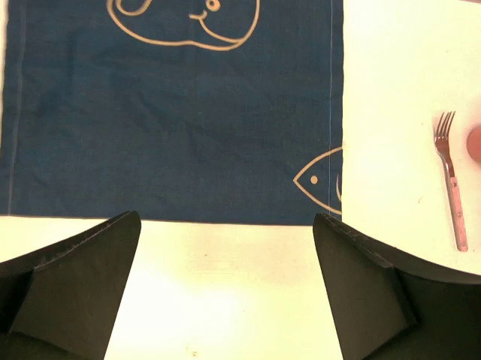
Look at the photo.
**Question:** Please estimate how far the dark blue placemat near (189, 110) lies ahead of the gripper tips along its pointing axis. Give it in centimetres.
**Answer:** 24.6 centimetres

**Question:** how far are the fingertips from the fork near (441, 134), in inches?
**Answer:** 17.5 inches

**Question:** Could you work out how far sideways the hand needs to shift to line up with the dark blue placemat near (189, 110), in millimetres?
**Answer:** 60 millimetres left

